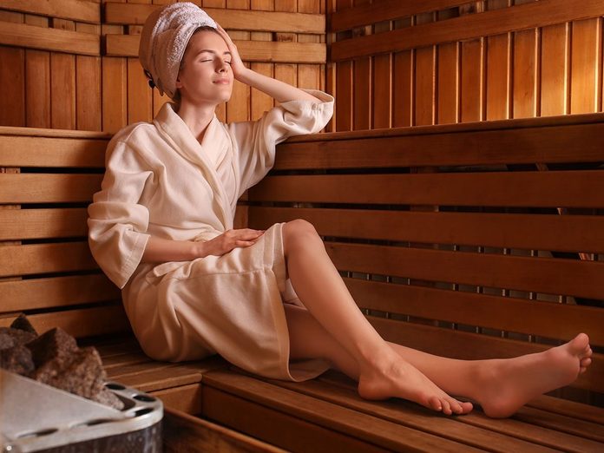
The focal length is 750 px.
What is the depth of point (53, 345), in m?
1.246
